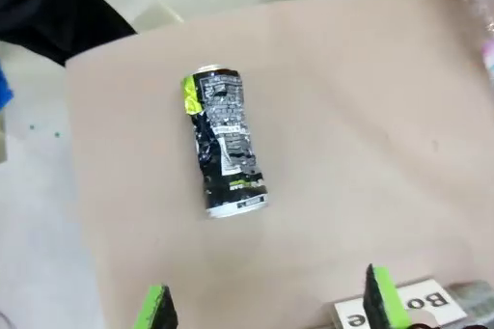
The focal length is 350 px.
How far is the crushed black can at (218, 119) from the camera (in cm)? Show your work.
True size ≈ 12.8 cm
Opposite edges: (206, 66), (239, 212)
Size in pixels = √((239 - 206)² + (212 - 66)²) = 150 px
Distance = focal length · true size / size in pixels = 350 · 12.8 / 150 = 29.9 cm
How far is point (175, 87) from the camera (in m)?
0.347
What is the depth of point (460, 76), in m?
0.305
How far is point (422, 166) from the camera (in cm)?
30.8
